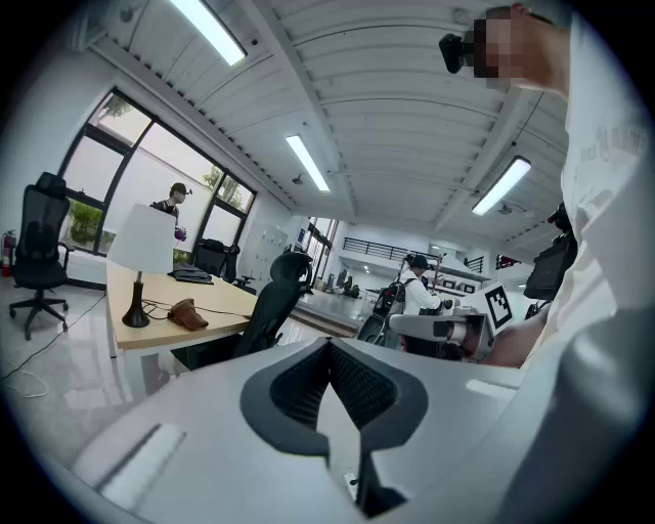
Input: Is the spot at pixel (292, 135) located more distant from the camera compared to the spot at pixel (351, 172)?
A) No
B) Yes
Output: A)
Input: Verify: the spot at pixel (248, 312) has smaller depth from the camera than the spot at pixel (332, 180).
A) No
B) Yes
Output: B)
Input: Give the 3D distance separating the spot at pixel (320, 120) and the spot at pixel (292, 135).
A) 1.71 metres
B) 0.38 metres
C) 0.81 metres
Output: B)
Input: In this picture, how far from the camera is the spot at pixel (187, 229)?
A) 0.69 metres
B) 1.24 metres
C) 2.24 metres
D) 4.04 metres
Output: C)
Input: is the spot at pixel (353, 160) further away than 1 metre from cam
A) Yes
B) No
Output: A)
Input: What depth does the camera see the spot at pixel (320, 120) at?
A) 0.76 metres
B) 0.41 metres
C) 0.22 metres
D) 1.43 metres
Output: D)
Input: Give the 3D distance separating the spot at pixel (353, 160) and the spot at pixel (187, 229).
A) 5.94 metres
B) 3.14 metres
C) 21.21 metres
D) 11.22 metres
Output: B)
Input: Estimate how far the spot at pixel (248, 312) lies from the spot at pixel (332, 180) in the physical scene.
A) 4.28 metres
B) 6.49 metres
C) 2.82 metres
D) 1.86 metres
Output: C)
